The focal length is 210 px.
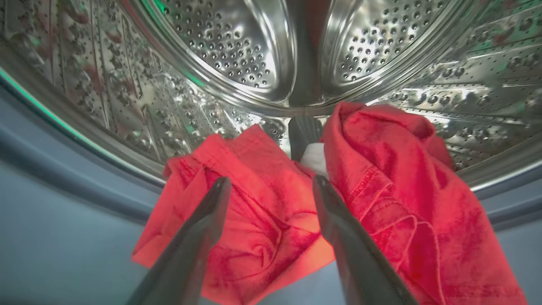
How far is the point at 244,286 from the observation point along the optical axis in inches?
5.19

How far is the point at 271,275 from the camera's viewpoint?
13.0cm

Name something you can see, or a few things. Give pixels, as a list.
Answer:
- clothes (254, 212)
- silver hole-studded drum (237, 47)

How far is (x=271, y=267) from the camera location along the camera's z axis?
131 millimetres
